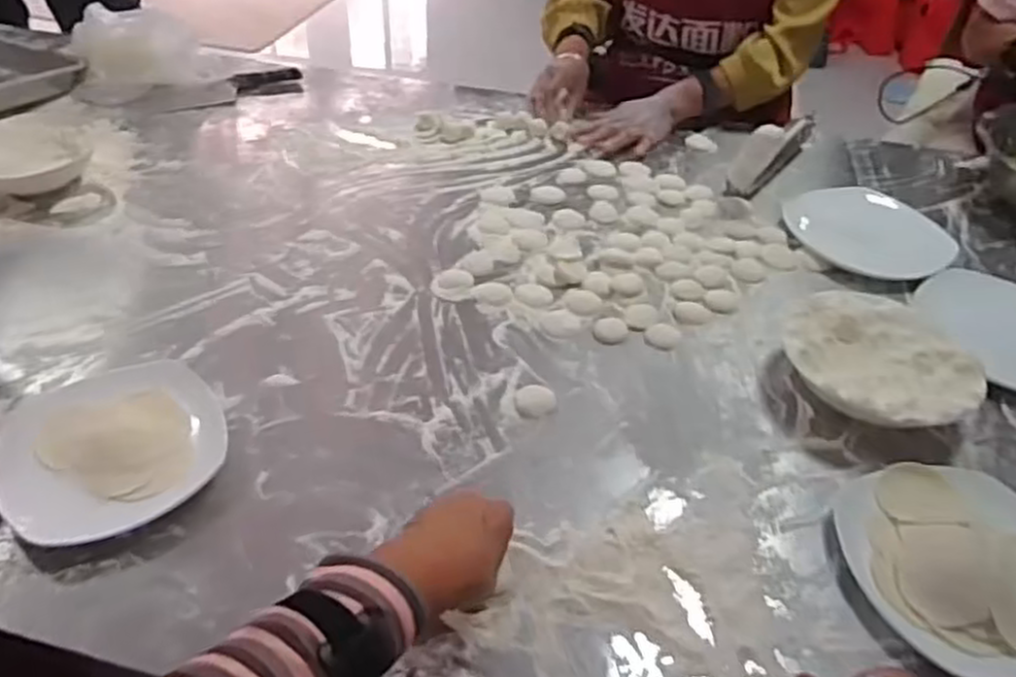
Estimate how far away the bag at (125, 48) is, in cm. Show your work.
Edge pixels: (67, 48), (198, 48)
Actual size ≈ 21.1 cm
Size in pixels = 198 − 67 = 131 px
Focal length ≈ 780 px
Distance from the camera = focal length × actual size / size in pixels = 780 × 21.1 / 131 = 125.6 cm
